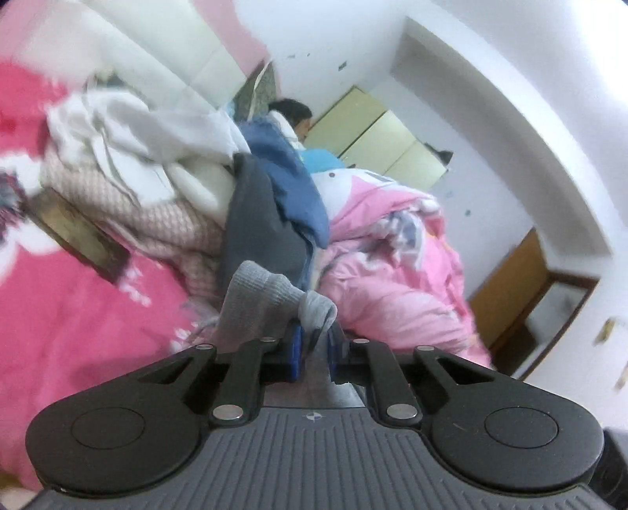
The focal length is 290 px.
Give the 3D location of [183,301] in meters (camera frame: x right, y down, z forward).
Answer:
(-0.170, 0.056, 0.349)

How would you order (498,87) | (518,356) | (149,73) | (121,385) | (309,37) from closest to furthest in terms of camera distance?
(121,385)
(149,73)
(309,37)
(498,87)
(518,356)

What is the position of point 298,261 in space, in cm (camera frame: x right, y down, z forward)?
(-2.6, 0.5, 45.6)

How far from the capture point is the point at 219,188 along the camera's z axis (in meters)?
0.398

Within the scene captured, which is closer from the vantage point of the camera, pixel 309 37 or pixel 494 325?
pixel 309 37

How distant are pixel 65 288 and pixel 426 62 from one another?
3.252 metres

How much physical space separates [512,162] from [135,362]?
319.0 cm

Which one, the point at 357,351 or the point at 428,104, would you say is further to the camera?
the point at 428,104

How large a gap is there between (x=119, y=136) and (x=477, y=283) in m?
2.850

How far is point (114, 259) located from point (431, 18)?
2.623 m

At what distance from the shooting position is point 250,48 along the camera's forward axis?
3.012 ft

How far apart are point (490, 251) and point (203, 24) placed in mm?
2825

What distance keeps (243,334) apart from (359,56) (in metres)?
2.204

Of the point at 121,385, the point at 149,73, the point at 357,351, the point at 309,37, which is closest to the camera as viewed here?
the point at 121,385

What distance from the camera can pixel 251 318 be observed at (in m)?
0.145

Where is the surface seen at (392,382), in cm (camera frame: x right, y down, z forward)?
(2.1, 3.5, 7.5)

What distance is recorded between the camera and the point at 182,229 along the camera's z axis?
38.0 cm

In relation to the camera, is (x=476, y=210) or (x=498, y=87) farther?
(x=476, y=210)

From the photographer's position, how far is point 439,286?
3.170 ft

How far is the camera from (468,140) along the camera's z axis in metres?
2.459

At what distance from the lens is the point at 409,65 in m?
2.394

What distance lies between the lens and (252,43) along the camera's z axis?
905mm

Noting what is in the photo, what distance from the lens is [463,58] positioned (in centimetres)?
173.6
